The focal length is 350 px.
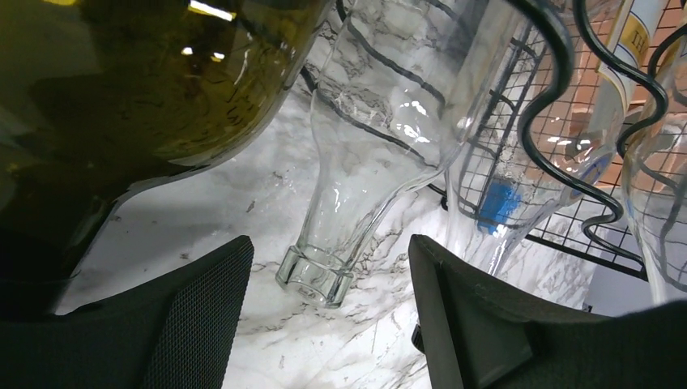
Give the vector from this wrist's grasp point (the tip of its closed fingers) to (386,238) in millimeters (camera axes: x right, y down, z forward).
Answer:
(34, 9, 91)

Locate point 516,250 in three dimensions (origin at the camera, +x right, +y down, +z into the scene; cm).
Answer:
(19.9, 6.1, 40.9)

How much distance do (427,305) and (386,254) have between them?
126 millimetres

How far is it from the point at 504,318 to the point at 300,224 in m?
0.14

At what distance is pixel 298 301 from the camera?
203mm

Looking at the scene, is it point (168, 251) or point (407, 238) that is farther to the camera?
point (407, 238)

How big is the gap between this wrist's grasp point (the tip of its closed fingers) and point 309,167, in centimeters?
4.9

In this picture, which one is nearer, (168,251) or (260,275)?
(168,251)

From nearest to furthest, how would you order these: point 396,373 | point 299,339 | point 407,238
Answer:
point 299,339 < point 407,238 < point 396,373

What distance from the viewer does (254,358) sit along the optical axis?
19.4cm

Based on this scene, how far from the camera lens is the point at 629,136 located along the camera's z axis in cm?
15.2

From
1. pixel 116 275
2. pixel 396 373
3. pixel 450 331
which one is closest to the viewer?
pixel 450 331

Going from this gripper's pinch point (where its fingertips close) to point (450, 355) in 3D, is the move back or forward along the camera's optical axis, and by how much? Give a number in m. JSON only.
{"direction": "back", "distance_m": 0.055}

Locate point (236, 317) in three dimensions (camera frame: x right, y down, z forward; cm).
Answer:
(-4.0, 4.3, 12.6)

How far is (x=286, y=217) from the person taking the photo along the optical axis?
180 millimetres

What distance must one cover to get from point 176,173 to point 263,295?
11.8 centimetres

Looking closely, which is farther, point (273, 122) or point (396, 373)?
point (396, 373)

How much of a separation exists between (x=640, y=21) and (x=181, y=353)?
0.23 metres

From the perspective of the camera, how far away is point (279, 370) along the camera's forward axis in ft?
0.69

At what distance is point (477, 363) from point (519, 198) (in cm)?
13.3

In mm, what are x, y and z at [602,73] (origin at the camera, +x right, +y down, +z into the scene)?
(118, -58, 160)

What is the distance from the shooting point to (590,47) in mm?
110

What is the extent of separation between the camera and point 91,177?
6.5 cm

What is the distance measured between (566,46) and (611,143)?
0.492ft

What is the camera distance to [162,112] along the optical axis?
66mm

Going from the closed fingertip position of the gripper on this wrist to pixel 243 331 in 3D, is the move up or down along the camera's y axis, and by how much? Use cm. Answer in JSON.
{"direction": "down", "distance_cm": 5.1}

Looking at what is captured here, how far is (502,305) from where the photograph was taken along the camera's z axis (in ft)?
0.24
